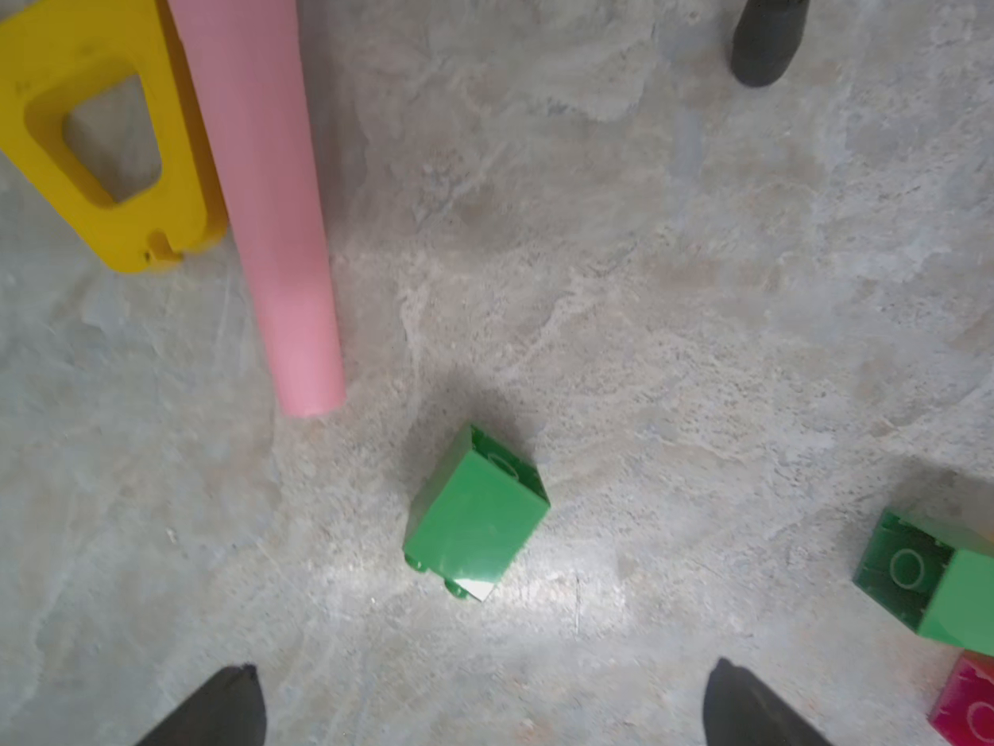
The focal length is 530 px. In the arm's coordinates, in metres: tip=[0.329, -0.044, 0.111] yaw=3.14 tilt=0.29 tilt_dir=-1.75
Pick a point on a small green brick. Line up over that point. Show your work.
Small green brick: pixel (483, 505)
Spot straight below the gripper: (474, 514)
Gap right in the picture: about 0.003 m
Gap up in the picture: about 0.003 m
Picture right, in the arm's axes = (cos(yaw), sin(yaw)) = (cos(3.14), sin(3.14)) = (-1.000, 0.002)
Picture up, in the arm's axes = (-sin(yaw), cos(yaw)) = (-0.002, -1.000)
Move = gap right * picture right + gap up * picture up = 0.003 * (-1.000, 0.002) + 0.003 * (-0.002, -1.000) = (-0.003, -0.003) m
Goal = tip + move = (0.329, -0.044) + (-0.003, -0.003) = (0.326, -0.047) m
Length of the move = sqrt((-0.003)^2 + (-0.003)^2) = 0.004 m
Lined up to begin with (within 0.02 m)? 0.004 < 0.02, so yes
